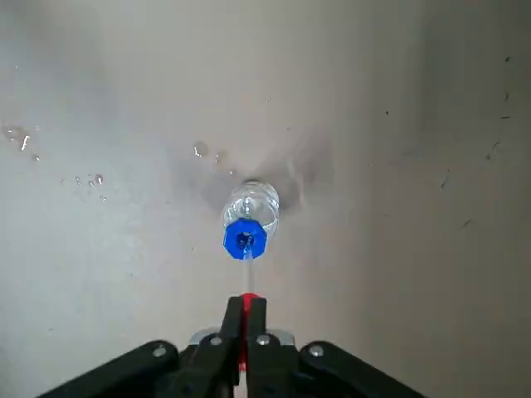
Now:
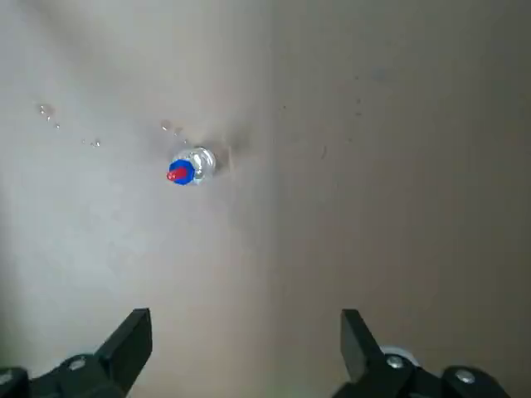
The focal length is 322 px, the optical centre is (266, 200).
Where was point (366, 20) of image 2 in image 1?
out of view
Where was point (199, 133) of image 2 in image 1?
[253, 161]
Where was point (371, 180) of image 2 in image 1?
[516, 215]
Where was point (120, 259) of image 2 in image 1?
[145, 336]
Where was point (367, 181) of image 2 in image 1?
[510, 217]
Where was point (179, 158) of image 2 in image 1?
[237, 213]
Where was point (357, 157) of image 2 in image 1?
[497, 183]
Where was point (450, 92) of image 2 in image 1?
out of view
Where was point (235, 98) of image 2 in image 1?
[308, 102]
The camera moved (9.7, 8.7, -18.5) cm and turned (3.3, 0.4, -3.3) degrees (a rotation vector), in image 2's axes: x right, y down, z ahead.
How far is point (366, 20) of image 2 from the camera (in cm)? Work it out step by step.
In image 1: out of view, so can't triangulate
Estimated depth ≈ 48.6 cm
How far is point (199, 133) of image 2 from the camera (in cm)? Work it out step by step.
In image 1: (253, 161)
Lens distortion: small
Without the rotation = (253, 161) rotated by (-3.3, -0.4, 3.3) degrees = (253, 179)
Disparity in x = 253 − 199 = 54 px
Pixels from centre = 253 − 266 = -13 px
Depth = (focal length × move right − pixels from centre × move ahead) / disparity = (322 × 9.7 − (-13) × (-18.5)) / 54 = (3123.4 − 240.5) / 54 = 2882.9 / 54 = 53.4 cm
